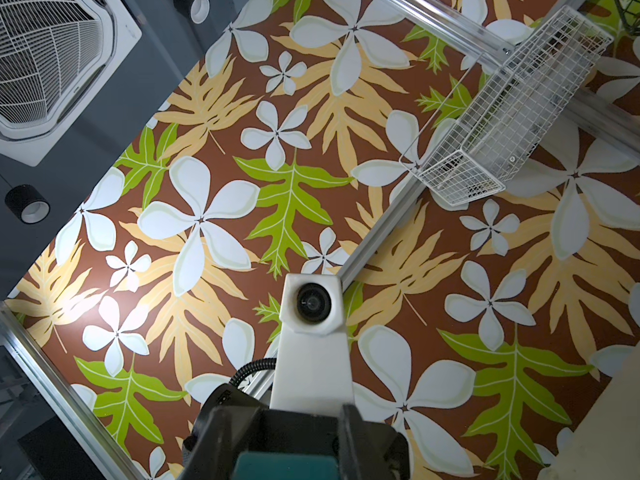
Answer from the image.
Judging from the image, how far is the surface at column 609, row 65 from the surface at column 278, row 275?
643 mm
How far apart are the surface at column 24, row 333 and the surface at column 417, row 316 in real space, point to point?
795 mm
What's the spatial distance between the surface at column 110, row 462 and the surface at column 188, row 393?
175 mm
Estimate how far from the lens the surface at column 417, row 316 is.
634 mm
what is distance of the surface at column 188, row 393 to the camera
606 mm
